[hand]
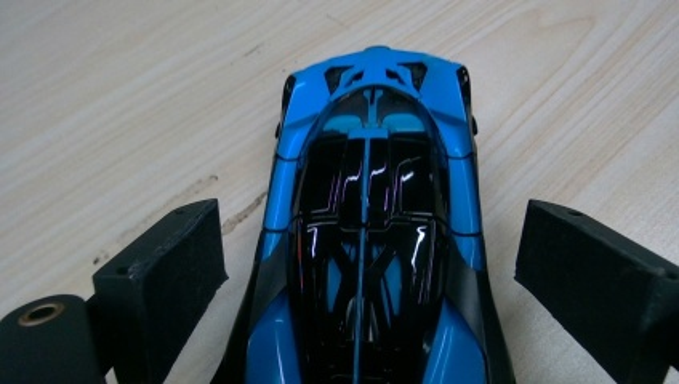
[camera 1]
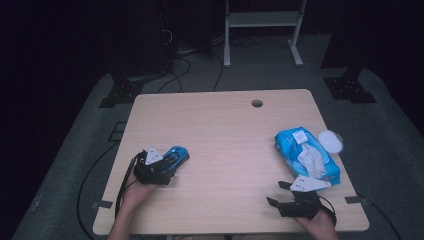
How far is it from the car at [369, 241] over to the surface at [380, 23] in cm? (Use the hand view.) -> 14.4
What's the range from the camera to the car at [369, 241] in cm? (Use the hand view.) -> 7.5
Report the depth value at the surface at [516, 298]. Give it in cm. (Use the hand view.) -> 10.5
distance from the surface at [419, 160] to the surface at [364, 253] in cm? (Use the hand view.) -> 3.2
